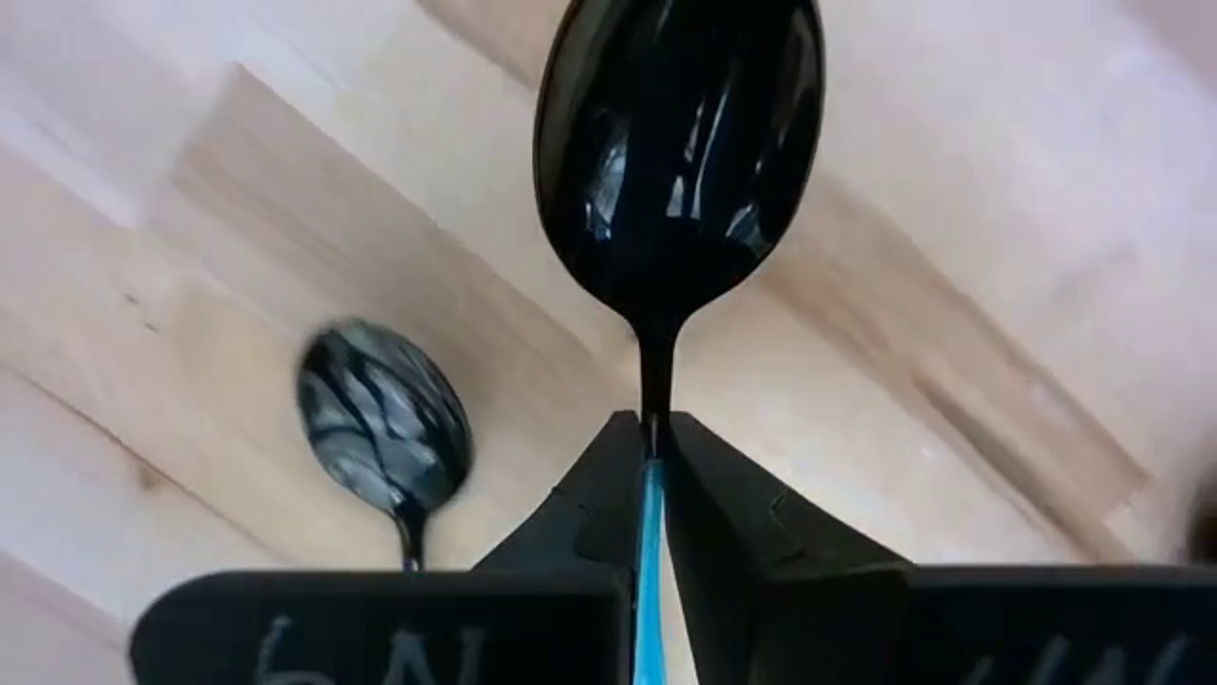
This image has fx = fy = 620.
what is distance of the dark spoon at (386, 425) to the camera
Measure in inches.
Depth: 4.7 inches.
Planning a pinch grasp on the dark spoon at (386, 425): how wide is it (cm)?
It's about 4.3 centimeters across.
